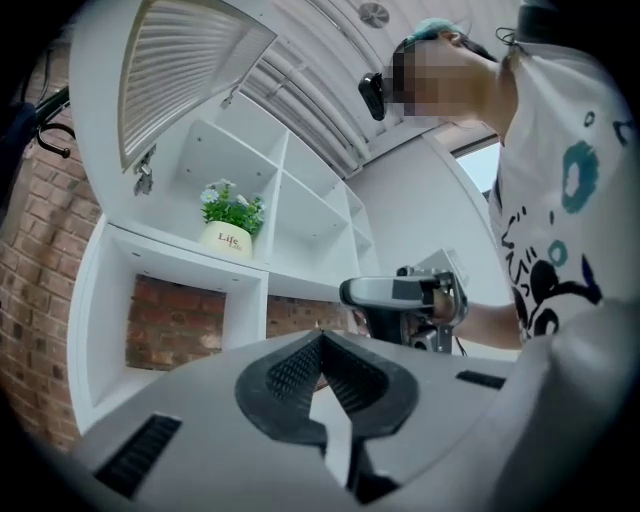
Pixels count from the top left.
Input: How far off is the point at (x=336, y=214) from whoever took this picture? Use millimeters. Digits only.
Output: 646
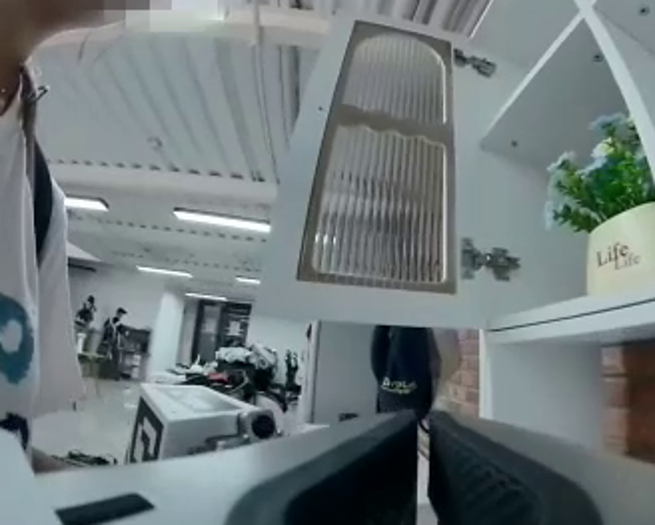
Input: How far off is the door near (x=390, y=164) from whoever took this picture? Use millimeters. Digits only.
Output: 439
